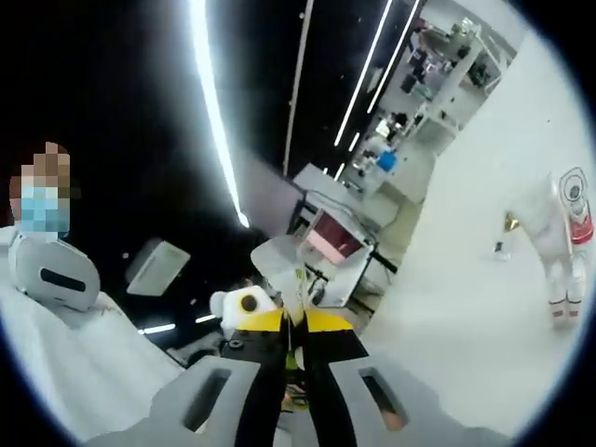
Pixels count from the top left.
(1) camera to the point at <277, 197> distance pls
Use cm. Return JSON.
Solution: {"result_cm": 71.1}
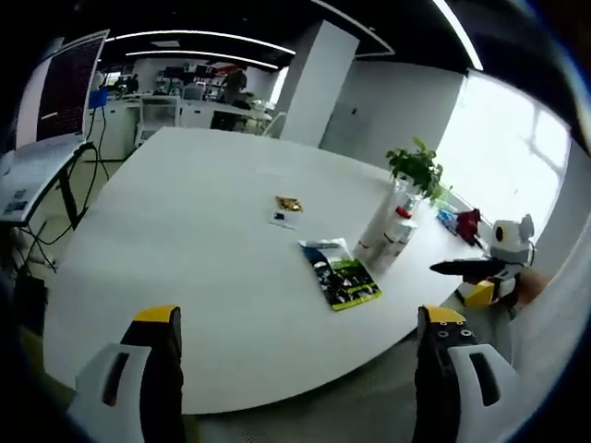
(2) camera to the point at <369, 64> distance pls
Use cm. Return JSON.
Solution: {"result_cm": 259.3}
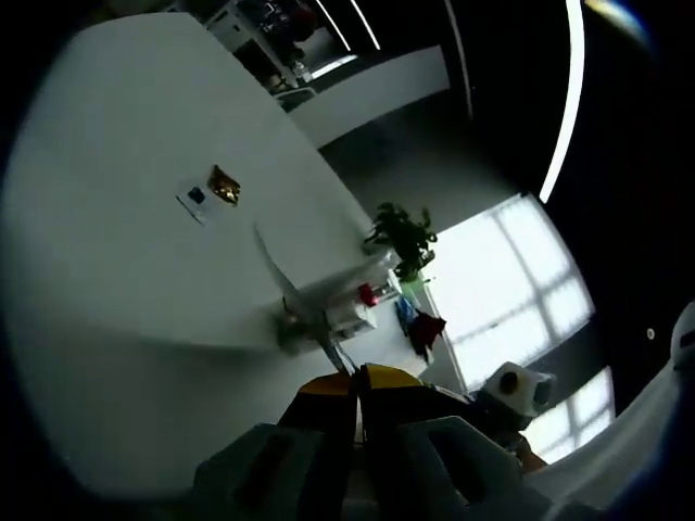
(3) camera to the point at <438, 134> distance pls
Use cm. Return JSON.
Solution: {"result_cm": 285.4}
